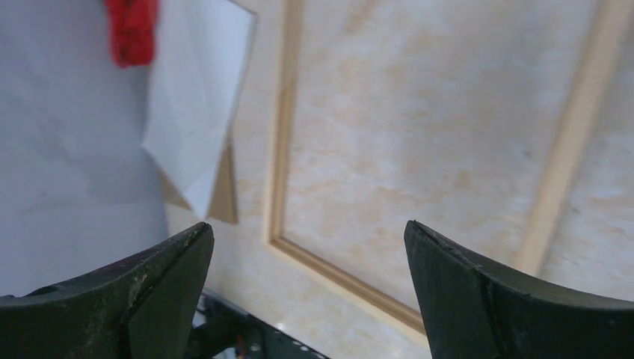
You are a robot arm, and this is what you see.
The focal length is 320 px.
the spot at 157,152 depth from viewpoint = 74.4 centimetres
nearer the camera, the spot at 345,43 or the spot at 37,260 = the spot at 345,43
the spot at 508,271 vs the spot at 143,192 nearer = the spot at 508,271
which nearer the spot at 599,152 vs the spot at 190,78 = the spot at 599,152
